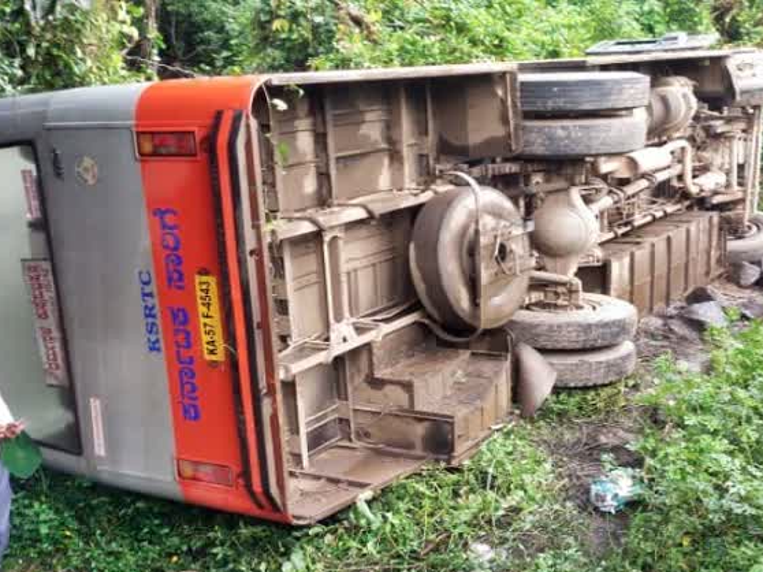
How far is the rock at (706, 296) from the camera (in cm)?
930.5
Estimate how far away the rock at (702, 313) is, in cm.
846.1
